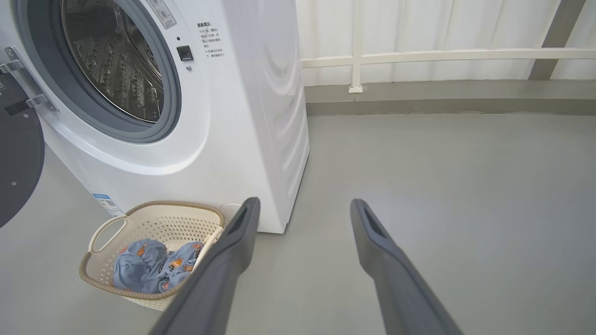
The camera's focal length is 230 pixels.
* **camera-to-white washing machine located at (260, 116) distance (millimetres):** 422
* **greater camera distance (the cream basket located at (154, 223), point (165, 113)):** cream basket located at (154, 223)
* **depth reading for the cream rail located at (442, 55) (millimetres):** 987
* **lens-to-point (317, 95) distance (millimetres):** 1162
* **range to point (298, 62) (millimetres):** 650
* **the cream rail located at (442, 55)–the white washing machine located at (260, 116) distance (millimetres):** 979
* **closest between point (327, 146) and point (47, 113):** point (47, 113)
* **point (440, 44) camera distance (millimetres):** 991
